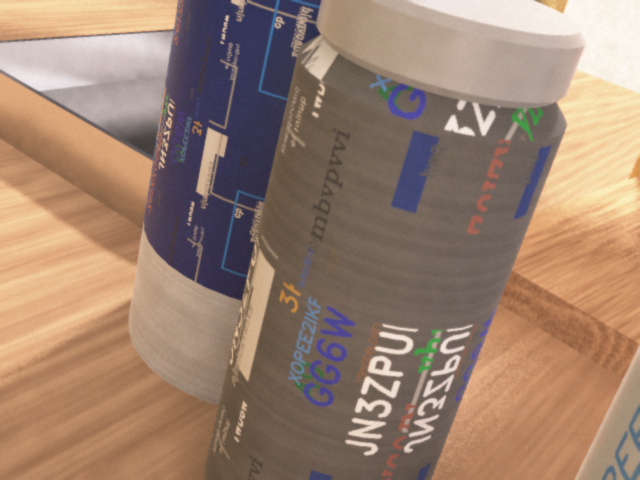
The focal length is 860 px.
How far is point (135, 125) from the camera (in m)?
0.455
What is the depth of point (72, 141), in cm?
37.7
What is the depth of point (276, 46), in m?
0.222
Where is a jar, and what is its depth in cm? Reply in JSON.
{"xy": [389, 233], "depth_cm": 17.2}
